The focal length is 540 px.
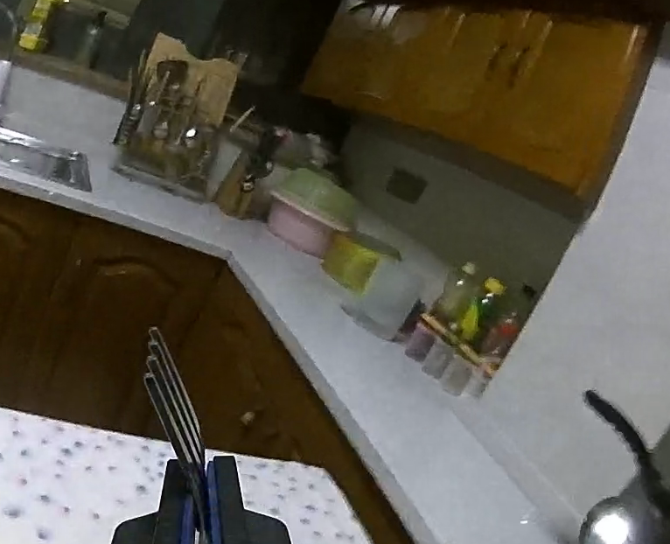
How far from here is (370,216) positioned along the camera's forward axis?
1.768 meters

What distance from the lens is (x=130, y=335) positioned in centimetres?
121.3

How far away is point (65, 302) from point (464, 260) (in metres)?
0.999

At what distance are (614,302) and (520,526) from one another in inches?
14.88

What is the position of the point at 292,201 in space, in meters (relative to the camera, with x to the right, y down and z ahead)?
(-0.124, -0.212, 1.628)

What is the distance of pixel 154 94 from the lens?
135.9cm

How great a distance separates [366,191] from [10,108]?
1.167 metres

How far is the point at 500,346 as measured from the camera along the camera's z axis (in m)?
1.149

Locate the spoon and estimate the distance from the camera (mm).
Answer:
(610,534), 156 mm

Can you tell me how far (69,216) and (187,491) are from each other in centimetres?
108.8

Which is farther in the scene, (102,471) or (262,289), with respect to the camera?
(262,289)

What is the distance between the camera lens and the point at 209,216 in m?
1.472

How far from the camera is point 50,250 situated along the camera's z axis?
1047mm

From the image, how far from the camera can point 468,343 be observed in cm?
119.7

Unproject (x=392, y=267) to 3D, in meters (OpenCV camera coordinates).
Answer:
(0.124, -0.012, 1.162)

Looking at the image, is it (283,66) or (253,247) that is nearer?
(253,247)

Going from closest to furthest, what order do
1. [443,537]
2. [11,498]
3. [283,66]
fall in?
[11,498]
[443,537]
[283,66]

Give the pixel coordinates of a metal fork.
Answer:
(171, 404)

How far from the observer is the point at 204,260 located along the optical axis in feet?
4.023
